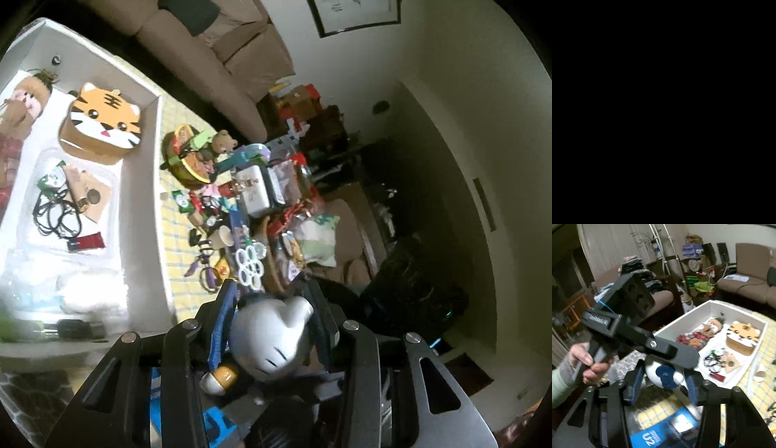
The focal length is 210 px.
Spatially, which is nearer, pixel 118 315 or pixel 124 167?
pixel 118 315

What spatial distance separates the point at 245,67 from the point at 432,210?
131.19 inches

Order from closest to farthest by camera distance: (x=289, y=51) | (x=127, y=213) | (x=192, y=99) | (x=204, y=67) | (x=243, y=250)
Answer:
(x=127, y=213)
(x=243, y=250)
(x=204, y=67)
(x=192, y=99)
(x=289, y=51)

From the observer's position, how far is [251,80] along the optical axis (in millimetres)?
1406

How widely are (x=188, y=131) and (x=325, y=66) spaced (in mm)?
2135

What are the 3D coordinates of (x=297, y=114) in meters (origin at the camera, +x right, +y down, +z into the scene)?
(0.289, -1.279, 2.135)

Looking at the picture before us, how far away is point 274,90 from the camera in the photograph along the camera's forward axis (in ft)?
6.01

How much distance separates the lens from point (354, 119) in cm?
277.3

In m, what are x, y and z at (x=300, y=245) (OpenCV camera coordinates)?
(0.196, 0.109, 1.403)

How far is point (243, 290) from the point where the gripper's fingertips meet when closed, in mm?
375

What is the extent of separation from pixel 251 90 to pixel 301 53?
0.72 metres

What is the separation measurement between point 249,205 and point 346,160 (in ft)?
9.67

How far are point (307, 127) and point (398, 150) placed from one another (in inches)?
83.65

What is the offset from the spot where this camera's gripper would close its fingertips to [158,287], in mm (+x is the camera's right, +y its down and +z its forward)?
(-130, 33, 84)

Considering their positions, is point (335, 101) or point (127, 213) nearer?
point (127, 213)

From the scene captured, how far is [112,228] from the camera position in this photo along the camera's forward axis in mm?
253

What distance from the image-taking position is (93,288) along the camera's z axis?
0.638 ft

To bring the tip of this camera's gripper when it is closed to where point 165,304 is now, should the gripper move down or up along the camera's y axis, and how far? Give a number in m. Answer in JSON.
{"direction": "down", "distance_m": 0.050}

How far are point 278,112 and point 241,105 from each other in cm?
53.8

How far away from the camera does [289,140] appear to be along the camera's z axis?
7.004ft

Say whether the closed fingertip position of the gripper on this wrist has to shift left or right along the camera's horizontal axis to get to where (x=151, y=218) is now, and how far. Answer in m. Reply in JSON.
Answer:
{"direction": "left", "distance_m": 0.149}

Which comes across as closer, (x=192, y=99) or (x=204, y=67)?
(x=204, y=67)

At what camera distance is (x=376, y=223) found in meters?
2.04

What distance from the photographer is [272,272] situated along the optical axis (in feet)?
1.98

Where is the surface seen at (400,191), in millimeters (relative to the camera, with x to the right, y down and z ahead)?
(2251, -641, 3156)

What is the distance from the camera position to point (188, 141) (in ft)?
1.36

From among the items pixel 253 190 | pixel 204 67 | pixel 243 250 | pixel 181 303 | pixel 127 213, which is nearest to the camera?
pixel 127 213
